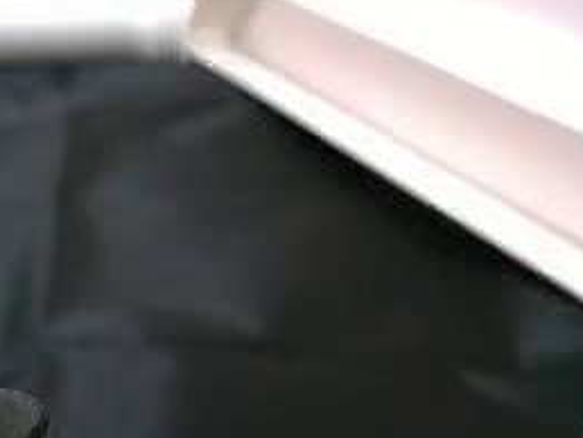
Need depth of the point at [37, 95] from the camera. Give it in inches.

19 in.

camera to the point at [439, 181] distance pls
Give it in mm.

404 mm.

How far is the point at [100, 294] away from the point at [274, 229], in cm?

9 cm.

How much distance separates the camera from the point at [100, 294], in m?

0.32 m.

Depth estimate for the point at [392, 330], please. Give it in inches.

13 in.

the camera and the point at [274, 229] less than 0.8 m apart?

Yes.

